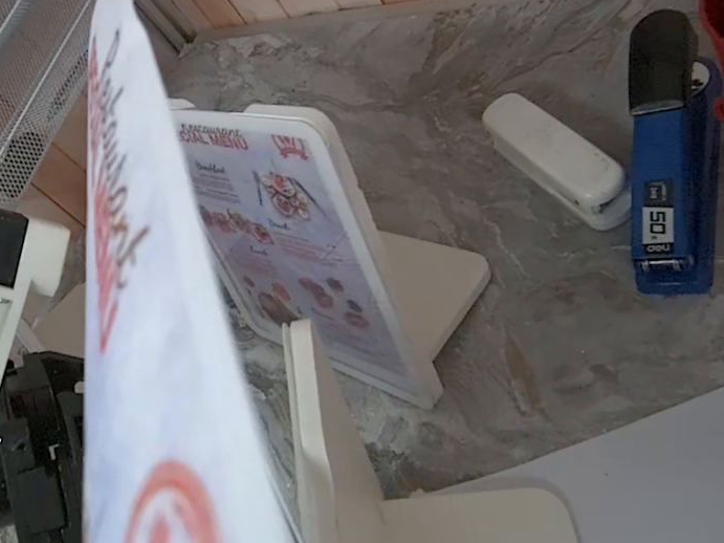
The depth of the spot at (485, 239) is 55.6 cm.
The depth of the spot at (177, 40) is 89.7 cm.
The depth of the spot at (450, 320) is 53.1 cm.
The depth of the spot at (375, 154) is 64.1 cm.
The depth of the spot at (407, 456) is 50.3 cm.
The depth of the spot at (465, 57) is 64.5 cm.
